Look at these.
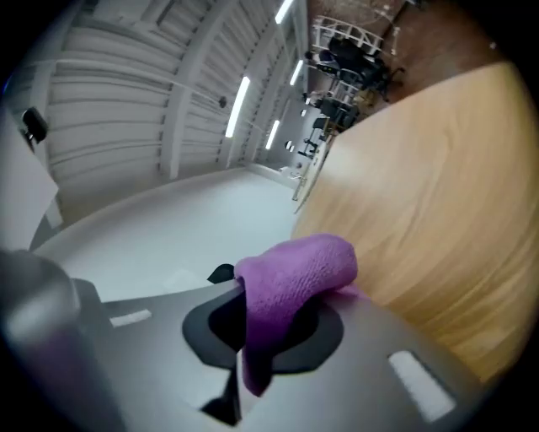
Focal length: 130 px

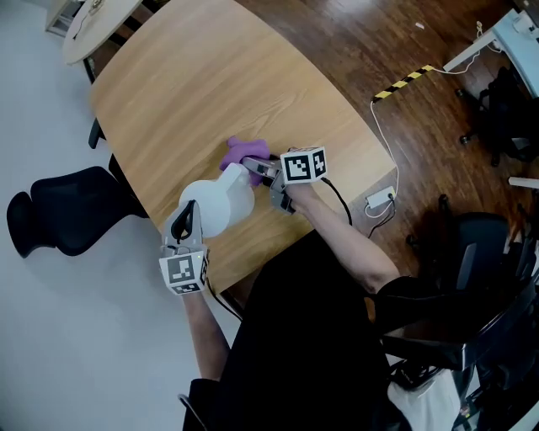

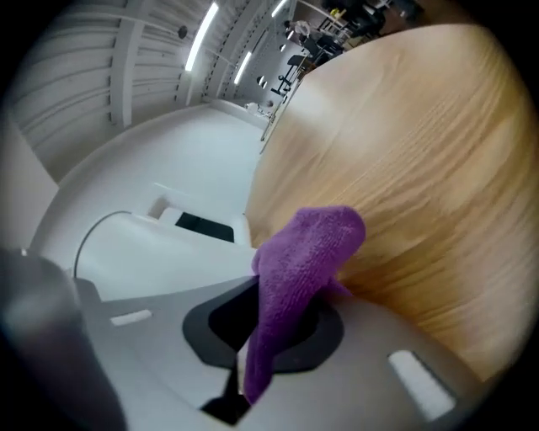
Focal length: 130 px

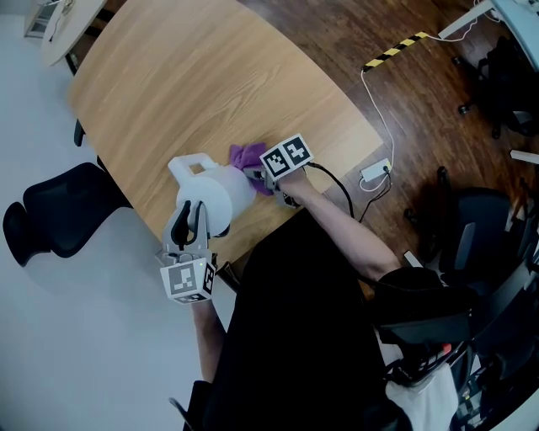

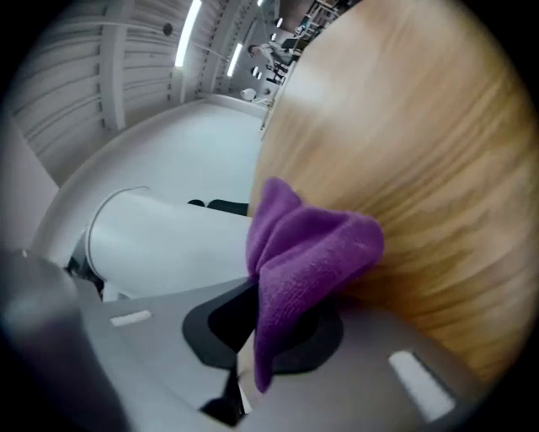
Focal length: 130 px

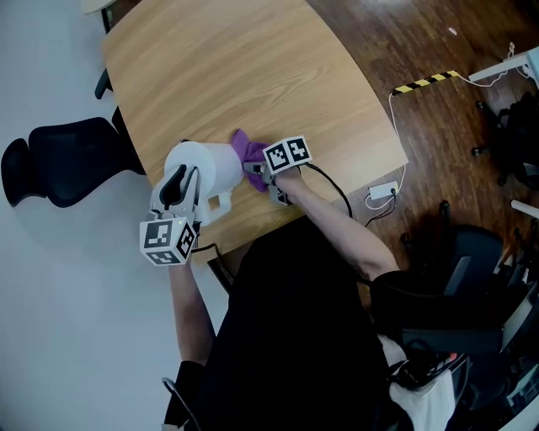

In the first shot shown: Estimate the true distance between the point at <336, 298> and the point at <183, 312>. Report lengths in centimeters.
9.2

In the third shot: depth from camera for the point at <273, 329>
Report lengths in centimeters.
6.7

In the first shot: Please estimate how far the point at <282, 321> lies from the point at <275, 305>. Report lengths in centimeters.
1.5

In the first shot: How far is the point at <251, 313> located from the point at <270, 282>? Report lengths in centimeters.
2.7

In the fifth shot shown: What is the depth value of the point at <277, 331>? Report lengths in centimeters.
6.3

